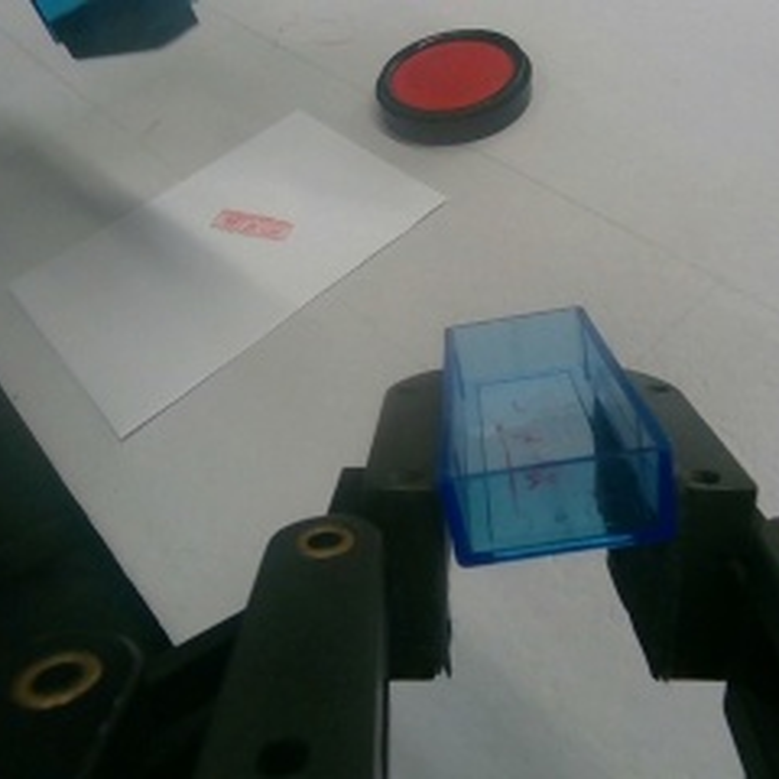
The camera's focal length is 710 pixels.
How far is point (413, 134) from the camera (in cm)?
30.6
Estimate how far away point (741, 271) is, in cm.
24.0
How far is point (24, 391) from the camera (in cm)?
25.0
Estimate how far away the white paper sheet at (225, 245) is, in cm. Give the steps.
Physical span: about 14.5 cm
Endpoints: (67, 361), (358, 149)
Span in the image = sqrt((358 - 67)^2 + (361 - 149)^2) = 360 px
Distance from the camera = focal length * physical span / span in the image = 710 * 14.5 / 360 = 28.6 cm
